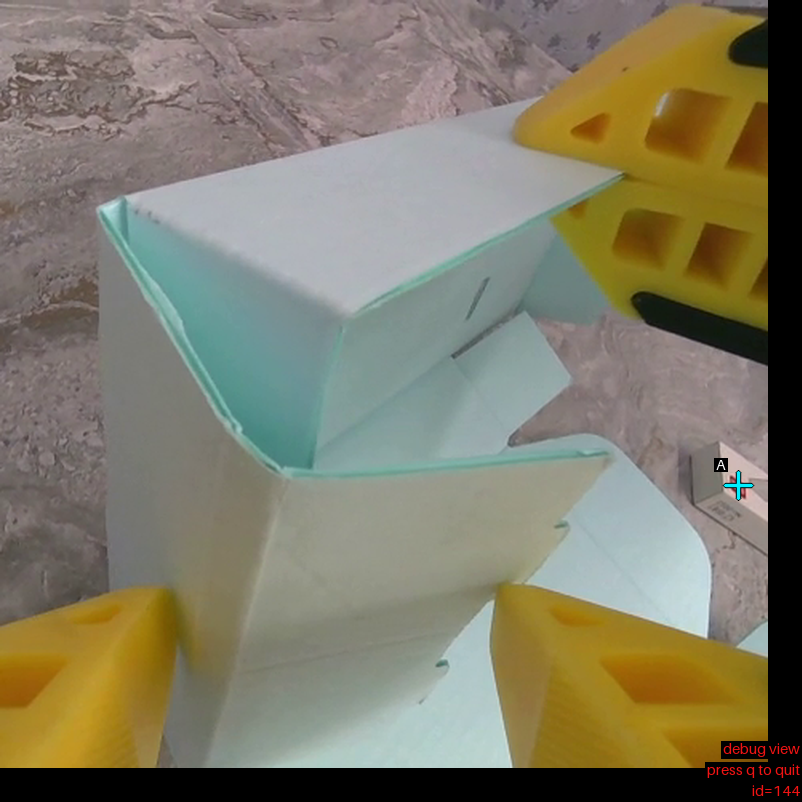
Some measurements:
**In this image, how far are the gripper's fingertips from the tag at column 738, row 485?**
24.5 cm

